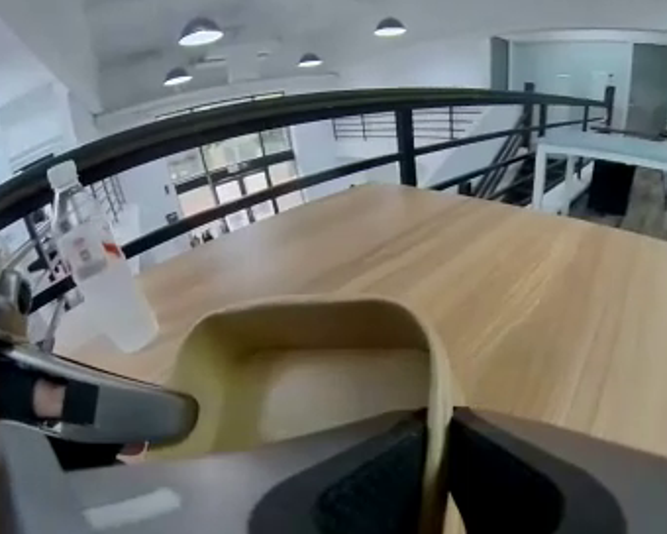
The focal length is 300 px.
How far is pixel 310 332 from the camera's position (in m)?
0.163

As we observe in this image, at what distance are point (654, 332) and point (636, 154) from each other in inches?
58.85

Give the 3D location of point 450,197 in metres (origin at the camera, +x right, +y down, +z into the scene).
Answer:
(0.242, -0.153, 0.588)

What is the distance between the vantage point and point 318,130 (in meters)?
7.568

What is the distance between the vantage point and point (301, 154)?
762.5 cm

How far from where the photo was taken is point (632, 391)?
0.138m

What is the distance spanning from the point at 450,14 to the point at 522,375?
20.154 ft

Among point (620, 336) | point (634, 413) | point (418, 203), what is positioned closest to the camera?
point (634, 413)

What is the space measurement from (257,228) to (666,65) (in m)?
6.223

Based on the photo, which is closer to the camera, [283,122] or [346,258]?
[346,258]

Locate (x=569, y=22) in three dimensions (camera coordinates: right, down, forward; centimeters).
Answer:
(299.8, -365.1, 254.1)

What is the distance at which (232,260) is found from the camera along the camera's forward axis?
541 millimetres

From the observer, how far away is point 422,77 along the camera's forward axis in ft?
16.959

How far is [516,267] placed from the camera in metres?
0.319

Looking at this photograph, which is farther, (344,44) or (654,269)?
(344,44)

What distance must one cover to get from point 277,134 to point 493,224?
25.977 ft

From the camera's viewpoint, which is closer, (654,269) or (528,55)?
(654,269)

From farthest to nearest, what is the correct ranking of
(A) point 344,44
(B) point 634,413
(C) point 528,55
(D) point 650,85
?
(A) point 344,44, (C) point 528,55, (D) point 650,85, (B) point 634,413

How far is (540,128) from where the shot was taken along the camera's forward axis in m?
1.512

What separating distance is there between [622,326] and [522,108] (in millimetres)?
5093

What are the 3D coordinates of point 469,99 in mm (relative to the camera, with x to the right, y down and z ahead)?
(521, -718, 1040)

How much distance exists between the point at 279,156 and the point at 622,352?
8081 millimetres

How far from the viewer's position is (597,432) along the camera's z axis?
0.429 feet
